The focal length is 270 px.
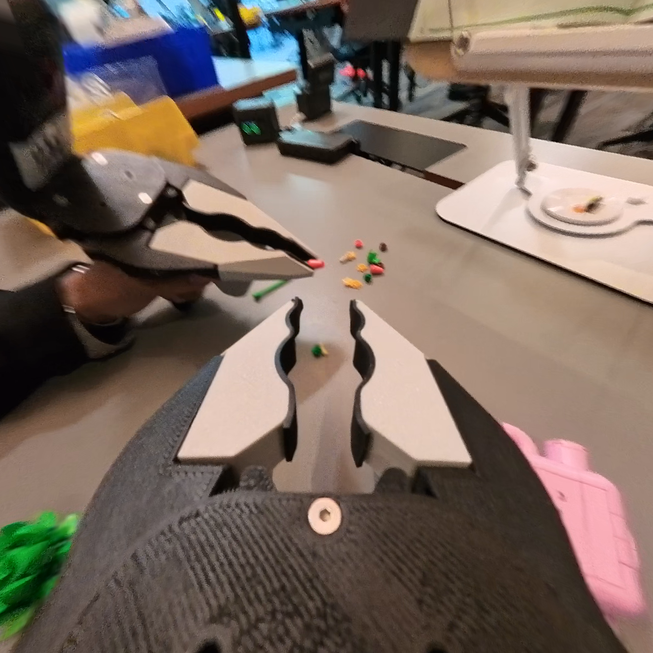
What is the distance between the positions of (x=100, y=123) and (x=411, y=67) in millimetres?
431

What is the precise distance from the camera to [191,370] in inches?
8.93

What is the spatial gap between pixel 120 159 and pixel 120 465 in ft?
0.672

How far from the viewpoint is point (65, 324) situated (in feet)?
0.736

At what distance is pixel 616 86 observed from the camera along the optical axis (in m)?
0.156

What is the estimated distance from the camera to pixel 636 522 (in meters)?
0.130

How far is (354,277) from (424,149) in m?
0.298

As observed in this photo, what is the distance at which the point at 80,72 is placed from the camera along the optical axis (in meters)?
0.550

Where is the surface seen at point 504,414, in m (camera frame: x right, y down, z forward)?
(0.110, 0.054, 0.170)

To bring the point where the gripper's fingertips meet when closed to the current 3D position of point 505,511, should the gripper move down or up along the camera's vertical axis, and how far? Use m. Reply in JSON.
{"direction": "down", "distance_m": 0.051}

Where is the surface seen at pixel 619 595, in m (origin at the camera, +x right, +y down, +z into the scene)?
(0.101, 0.093, 0.095)

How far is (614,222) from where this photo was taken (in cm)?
24.6

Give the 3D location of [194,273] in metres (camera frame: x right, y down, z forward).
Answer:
(-0.082, -0.033, 0.170)

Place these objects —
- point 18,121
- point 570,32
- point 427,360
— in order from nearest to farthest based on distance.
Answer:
point 427,360 → point 18,121 → point 570,32

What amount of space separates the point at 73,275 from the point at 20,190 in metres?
0.086

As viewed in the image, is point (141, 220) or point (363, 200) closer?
point (141, 220)

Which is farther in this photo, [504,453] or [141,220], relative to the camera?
[141,220]

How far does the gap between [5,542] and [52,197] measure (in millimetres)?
182

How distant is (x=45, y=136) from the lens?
13.9cm

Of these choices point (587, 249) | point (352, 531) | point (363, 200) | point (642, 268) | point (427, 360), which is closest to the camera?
point (352, 531)

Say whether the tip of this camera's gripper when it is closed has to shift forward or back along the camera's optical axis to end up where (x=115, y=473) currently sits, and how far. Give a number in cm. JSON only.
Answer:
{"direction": "back", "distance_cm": 9.3}

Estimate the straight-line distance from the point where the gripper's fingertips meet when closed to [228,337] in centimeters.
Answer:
12.9

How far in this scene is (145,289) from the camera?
221mm

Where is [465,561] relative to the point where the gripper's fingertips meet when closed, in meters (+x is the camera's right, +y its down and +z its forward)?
(0.023, 0.053, -0.108)

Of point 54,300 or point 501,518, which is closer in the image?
point 501,518

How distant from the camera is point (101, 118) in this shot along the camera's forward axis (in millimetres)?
405

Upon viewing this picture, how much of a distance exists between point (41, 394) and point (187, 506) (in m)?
0.285
